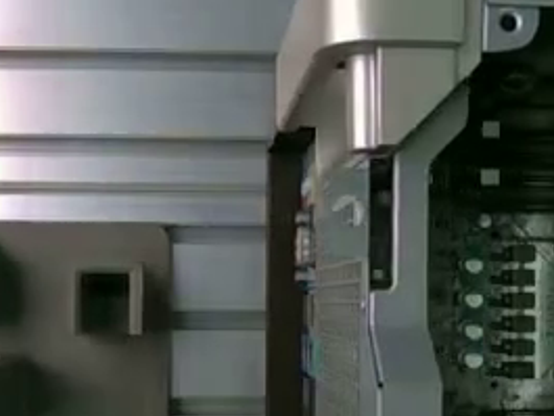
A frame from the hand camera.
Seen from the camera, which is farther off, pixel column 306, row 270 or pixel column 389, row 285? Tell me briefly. My answer is pixel column 306, row 270.
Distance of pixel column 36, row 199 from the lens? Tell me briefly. Pixel column 36, row 199 sits about 14.8 inches away.
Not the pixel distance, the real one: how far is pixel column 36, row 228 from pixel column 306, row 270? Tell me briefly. It's about 4.8 inches.
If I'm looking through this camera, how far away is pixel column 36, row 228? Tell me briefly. 14.5 inches or so.
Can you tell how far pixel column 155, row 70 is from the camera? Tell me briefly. Depth: 15.3 inches.
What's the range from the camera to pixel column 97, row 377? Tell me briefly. Looks like 14.3 inches.
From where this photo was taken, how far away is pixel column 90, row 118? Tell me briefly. That's 15.0 inches.
